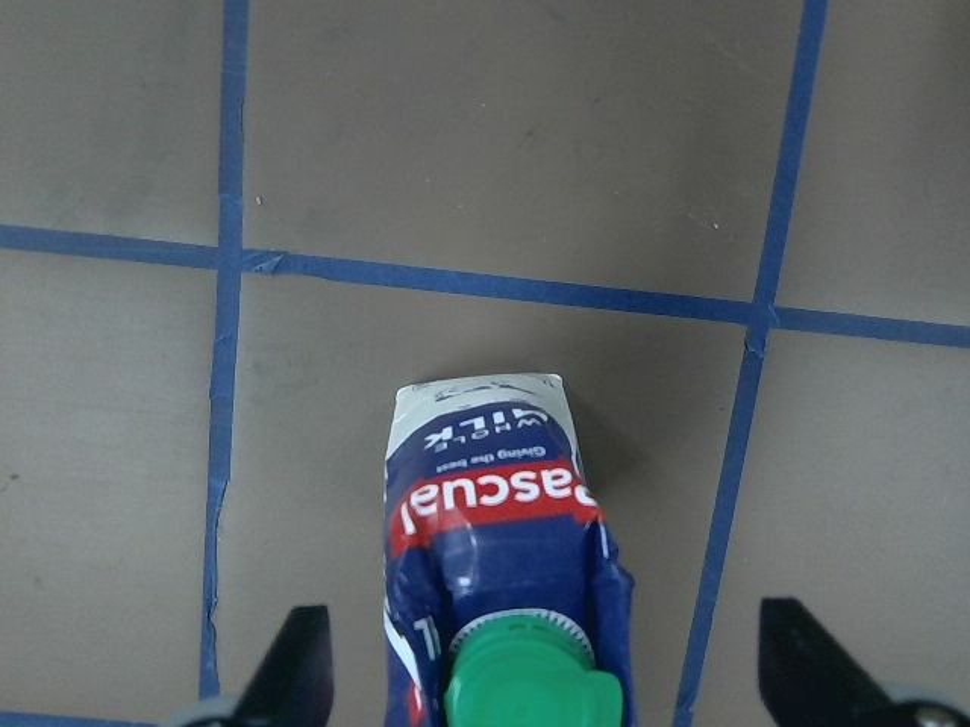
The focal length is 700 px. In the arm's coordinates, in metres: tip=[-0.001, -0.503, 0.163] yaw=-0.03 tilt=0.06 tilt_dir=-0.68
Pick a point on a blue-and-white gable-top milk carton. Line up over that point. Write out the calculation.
Blue-and-white gable-top milk carton: pixel (494, 508)
Going straight down, the gripper lands at: (540, 618)
Gap right in the image: about -0.010 m
Gap up in the image: about 0.028 m
Image right, in the arm's axes = (cos(yaw), sin(yaw)) = (cos(-0.03), sin(-0.03)) = (1.000, -0.030)
Image up, in the arm's axes = (-sin(yaw), cos(yaw)) = (0.030, 1.000)
Move = gap right * image right + gap up * image up = -0.010 * (1.000, -0.030) + 0.028 * (0.030, 1.000) = (-0.009, 0.028) m
Target = tip + move = (-0.001, -0.503) + (-0.009, 0.028) = (-0.010, -0.475) m
Distance to move = sqrt((-0.009)^2 + 0.028^2) = 0.029 m
Lined up to begin with (within 0.02 m)? 0.029 >= 0.02, so no
